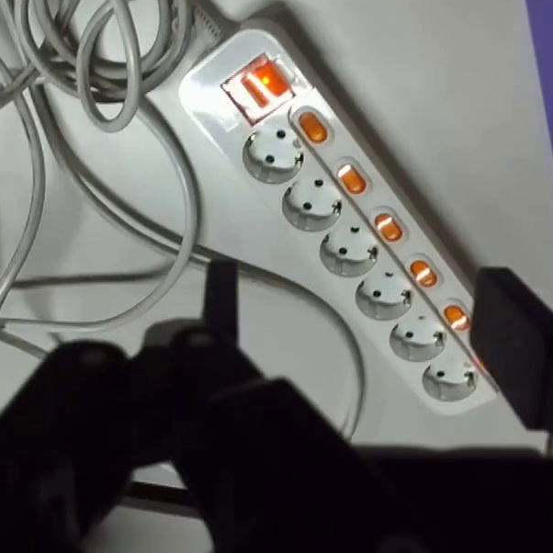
If a detector's box for the white power strip landed squarely on the visible orange switch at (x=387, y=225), is the box displaced to the left or right of where it belongs? Answer in JSON.
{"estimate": "right"}
To move the visible orange switch off the picture by the shortest route, should it be slid left or right? Answer in JSON.
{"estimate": "right"}
